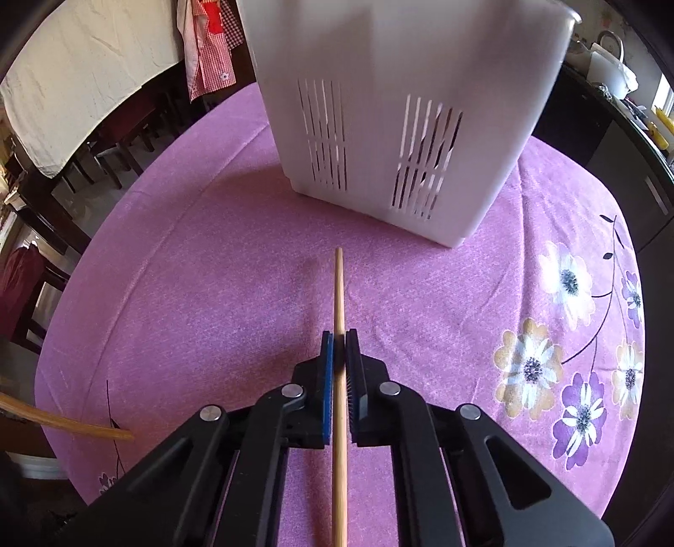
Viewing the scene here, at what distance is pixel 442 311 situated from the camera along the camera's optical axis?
142mm

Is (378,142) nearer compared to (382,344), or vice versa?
(378,142)

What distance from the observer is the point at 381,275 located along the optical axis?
0.15m

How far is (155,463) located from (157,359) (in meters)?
0.12

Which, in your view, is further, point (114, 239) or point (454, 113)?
point (114, 239)

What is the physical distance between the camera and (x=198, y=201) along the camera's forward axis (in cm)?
19.4

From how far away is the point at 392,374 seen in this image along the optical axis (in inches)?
5.06

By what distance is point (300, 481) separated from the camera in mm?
104

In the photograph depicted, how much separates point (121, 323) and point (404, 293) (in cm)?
20.9

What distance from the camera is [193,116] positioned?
1.58 meters

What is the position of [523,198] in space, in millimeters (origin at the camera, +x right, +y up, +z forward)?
(168, 70, 178)

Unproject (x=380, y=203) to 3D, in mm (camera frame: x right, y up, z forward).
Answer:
(28, 46, 152)

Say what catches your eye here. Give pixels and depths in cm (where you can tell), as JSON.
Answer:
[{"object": "white utensil holder", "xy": [404, 126], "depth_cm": 9.7}, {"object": "chopstick", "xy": [339, 357]}]

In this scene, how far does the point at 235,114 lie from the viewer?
26.3cm

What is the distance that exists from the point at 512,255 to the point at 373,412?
6.03 inches

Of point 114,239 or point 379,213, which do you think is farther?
point 114,239

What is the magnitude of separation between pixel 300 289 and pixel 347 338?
0.05 metres

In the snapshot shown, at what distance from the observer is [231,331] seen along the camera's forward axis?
14.4 cm
